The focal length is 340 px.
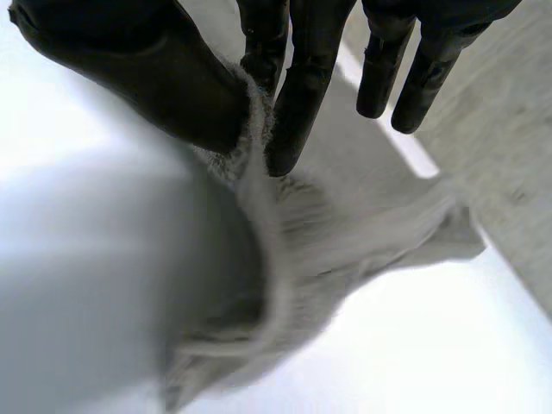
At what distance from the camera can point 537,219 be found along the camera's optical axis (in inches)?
20.43

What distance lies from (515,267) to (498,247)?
3.8 centimetres

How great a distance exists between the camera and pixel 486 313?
1.260 feet

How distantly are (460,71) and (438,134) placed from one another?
11.3 centimetres

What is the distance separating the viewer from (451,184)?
1.973 feet

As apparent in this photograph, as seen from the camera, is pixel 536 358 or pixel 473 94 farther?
pixel 473 94

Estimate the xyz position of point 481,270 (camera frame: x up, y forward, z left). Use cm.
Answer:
(-8.7, 44.3, -27.4)

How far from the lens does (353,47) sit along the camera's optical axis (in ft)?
2.42

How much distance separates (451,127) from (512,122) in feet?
0.30

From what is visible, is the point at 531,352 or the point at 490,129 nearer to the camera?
the point at 531,352

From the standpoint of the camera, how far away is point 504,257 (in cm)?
54.7

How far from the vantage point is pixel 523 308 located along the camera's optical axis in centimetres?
47.0

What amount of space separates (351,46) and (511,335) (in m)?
0.62

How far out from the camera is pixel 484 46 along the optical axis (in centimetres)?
57.1

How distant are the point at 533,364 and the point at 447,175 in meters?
0.32

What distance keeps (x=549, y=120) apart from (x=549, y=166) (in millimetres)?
70

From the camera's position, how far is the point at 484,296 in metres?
0.41

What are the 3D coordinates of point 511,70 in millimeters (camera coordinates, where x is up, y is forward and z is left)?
(217, 544, -387)

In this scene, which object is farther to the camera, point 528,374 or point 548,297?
point 548,297

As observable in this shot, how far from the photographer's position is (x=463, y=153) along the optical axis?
0.59 metres

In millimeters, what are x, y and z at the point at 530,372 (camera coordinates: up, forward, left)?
(-190, 380, -290)
